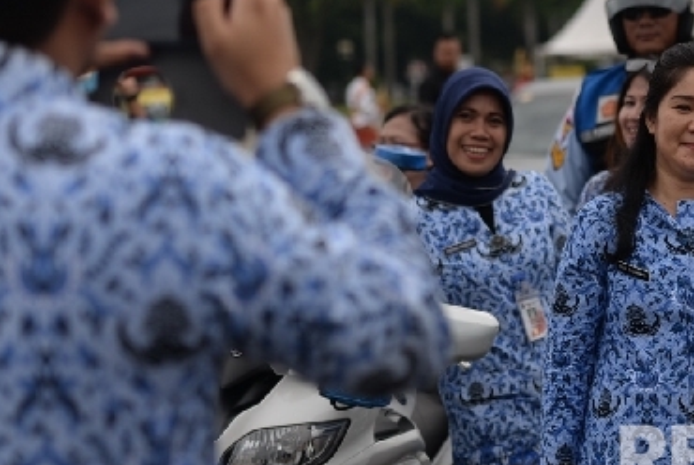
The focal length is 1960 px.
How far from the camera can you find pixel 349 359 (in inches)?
74.6

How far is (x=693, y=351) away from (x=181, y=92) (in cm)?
183

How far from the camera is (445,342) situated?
1967 mm

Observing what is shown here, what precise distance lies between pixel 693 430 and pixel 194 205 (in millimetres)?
2090

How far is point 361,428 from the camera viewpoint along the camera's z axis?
4.79m

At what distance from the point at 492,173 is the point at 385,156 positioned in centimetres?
92

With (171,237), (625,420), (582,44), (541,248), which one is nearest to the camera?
(171,237)

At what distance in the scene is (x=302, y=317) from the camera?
187 cm

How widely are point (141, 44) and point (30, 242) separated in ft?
1.16

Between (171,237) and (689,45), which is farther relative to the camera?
(689,45)

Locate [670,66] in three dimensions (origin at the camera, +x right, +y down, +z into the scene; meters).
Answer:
(0.66, -0.34, 3.99)

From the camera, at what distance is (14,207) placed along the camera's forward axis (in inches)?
73.5

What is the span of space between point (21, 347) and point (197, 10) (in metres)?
0.42

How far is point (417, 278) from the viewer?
1.94m

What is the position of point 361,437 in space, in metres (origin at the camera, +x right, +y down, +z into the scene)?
(0.04, 0.50, 4.80)

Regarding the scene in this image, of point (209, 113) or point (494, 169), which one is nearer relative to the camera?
point (209, 113)

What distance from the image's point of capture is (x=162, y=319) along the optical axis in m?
1.88

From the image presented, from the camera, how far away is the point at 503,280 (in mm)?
4914

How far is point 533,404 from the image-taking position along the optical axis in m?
4.89

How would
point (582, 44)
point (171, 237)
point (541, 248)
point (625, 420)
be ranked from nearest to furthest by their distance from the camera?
point (171, 237) → point (625, 420) → point (541, 248) → point (582, 44)

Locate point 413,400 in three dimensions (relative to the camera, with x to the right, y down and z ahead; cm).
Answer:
(17, 44, 513)

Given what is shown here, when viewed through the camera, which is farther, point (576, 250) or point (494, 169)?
point (494, 169)

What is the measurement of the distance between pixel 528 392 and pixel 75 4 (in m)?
3.05
